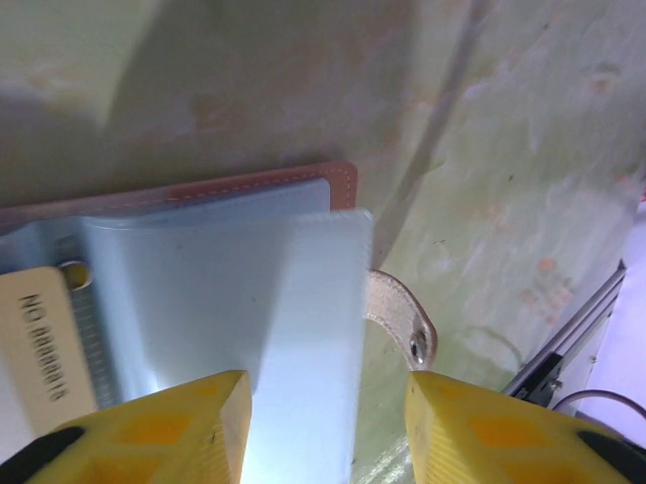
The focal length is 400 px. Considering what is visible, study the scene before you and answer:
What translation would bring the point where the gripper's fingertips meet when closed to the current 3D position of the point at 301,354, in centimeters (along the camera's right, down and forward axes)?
(-0.7, -0.1, 0.6)

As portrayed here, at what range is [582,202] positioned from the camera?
311mm

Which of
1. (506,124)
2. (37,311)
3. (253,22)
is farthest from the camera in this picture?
(506,124)

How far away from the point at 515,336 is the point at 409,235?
19.8cm

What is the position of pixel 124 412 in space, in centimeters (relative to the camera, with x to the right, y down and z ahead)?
(-3.6, 3.1, 7.1)

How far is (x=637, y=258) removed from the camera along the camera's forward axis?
1.719 feet

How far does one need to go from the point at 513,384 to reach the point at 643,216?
33.0 cm

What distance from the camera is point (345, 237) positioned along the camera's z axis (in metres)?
0.093

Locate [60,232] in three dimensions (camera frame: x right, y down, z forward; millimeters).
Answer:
(-52, -2, 77)

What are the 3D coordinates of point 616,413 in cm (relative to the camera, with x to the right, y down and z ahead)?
(44.7, 26.3, 59.8)

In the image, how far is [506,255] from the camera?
242mm

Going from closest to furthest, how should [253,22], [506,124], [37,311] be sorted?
[37,311], [253,22], [506,124]

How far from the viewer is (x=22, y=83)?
0.070 metres

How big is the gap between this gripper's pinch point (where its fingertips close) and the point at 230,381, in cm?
2.3

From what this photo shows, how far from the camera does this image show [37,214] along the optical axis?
7.5 cm

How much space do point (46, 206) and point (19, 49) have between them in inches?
1.09

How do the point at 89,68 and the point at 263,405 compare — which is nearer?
the point at 89,68

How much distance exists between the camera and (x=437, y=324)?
210 millimetres

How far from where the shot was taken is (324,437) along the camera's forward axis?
117mm

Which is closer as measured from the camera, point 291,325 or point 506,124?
point 291,325

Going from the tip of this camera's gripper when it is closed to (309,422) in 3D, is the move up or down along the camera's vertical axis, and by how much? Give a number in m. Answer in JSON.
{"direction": "down", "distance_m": 0.022}

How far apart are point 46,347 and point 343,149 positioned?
3.63 inches

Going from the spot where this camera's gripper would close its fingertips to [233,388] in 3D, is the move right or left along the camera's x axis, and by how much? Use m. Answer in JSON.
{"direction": "left", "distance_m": 0.020}

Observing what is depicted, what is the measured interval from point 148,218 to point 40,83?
0.030 meters

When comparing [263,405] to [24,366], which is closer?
[24,366]

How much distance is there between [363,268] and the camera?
9.7 centimetres

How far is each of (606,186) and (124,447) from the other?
1.314 ft
